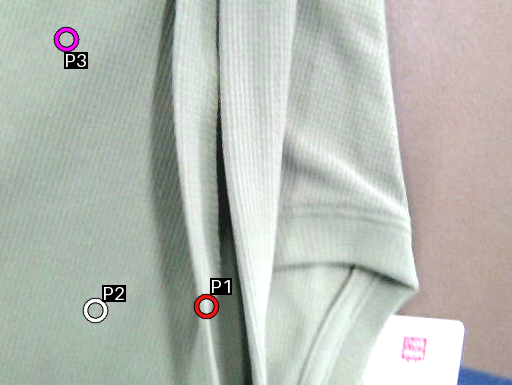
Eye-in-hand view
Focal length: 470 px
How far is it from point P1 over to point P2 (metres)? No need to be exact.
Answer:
Around 0.04 metres
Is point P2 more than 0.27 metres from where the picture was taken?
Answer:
No
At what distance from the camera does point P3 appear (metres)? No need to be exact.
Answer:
Around 0.17 metres
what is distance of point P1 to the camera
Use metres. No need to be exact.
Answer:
Around 0.17 metres
